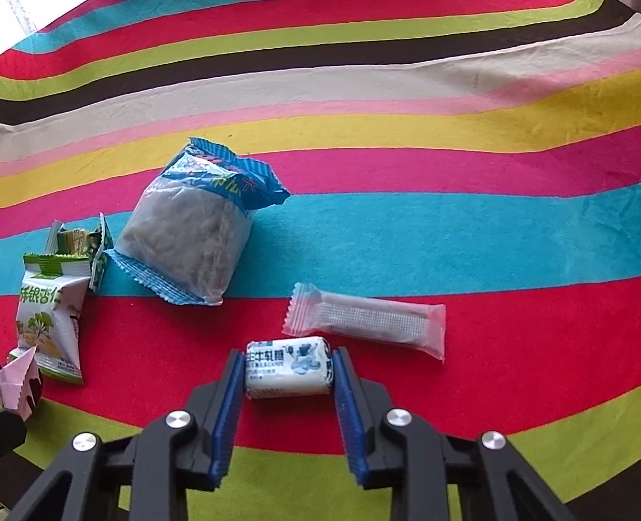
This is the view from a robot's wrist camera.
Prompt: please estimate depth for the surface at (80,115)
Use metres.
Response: That's 0.262 metres.

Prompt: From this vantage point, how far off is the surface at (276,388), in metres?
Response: Roughly 0.109 metres from the viewpoint.

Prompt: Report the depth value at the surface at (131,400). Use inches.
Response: Looks like 4.7 inches.

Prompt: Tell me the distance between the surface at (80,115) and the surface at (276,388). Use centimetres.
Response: Roughly 37.0 centimetres.

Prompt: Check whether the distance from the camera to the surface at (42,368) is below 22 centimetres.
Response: yes

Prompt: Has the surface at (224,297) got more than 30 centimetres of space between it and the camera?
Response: no

